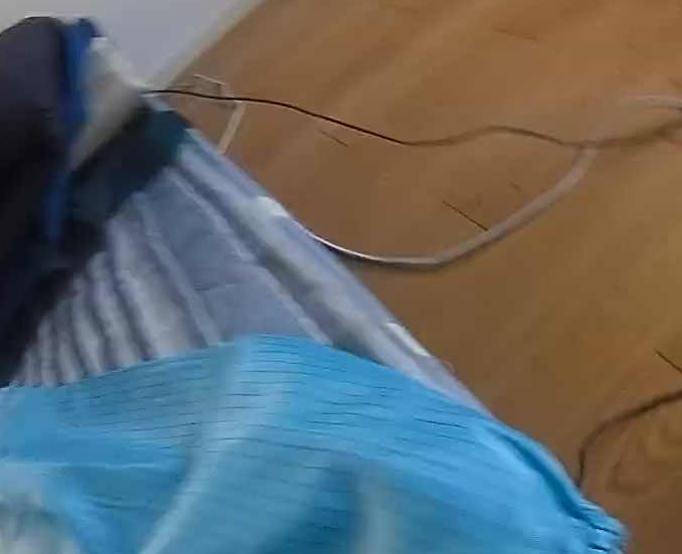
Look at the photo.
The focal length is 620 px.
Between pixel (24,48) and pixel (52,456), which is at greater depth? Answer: pixel (24,48)
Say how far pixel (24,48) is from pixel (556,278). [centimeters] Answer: 53.2
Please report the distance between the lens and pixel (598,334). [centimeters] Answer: 55.6
